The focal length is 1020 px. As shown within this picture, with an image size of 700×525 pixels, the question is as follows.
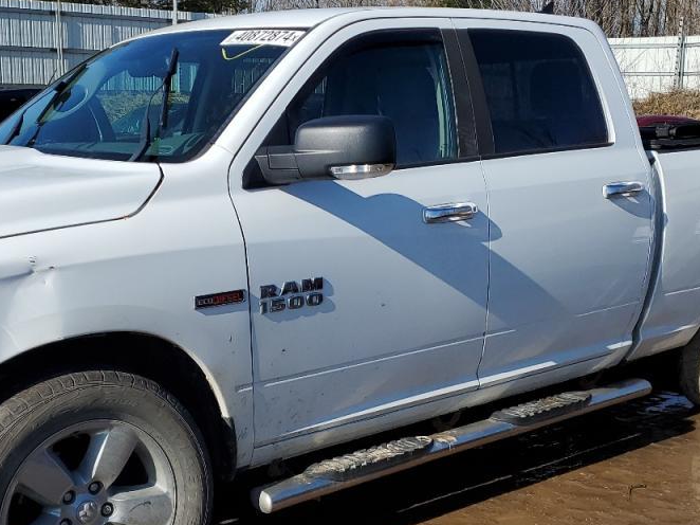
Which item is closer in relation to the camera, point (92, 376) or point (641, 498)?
point (92, 376)

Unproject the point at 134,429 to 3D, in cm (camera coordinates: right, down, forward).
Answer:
(-68, 52, 313)

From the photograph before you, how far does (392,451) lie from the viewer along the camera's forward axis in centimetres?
387

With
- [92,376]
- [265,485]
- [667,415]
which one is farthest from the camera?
[667,415]

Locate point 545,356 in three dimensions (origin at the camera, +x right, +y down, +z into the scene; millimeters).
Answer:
(843, 412, 4569)

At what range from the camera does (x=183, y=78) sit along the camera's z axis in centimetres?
383

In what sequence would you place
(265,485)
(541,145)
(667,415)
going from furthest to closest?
1. (667,415)
2. (541,145)
3. (265,485)

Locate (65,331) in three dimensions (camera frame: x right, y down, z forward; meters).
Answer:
(-0.83, 0.20, 2.91)

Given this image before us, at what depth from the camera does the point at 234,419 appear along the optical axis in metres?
3.40

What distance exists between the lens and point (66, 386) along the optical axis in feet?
9.68

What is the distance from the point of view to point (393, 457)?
3.84 metres

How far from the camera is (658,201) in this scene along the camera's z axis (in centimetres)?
495

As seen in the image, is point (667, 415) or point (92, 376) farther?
point (667, 415)

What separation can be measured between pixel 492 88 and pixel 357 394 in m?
1.47

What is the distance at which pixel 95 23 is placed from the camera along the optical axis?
26.8 metres

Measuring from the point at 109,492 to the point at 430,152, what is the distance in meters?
1.85

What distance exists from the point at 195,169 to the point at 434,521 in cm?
192

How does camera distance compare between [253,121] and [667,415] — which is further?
[667,415]

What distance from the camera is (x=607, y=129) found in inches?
191

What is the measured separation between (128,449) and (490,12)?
9.03 feet

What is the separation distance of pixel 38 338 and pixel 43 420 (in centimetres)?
25

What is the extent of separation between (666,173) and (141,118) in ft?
8.37

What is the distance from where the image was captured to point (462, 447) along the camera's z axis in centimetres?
411
